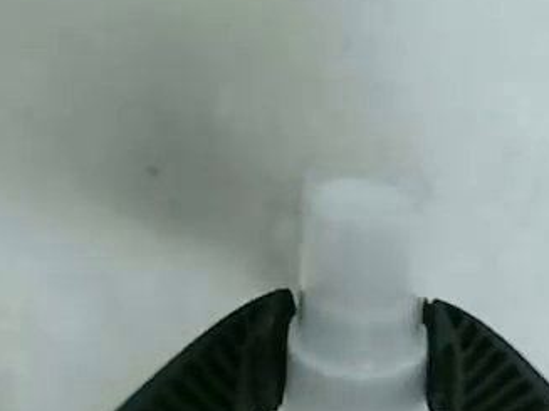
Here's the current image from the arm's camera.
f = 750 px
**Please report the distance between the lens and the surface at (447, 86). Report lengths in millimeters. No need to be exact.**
125

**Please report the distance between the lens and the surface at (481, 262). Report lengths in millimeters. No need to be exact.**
140

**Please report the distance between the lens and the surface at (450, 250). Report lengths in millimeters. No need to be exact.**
140

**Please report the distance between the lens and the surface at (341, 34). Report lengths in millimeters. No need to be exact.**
126

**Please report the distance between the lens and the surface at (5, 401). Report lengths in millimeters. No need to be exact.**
182

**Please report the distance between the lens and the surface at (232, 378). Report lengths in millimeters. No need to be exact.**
114

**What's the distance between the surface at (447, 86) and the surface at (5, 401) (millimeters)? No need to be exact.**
125

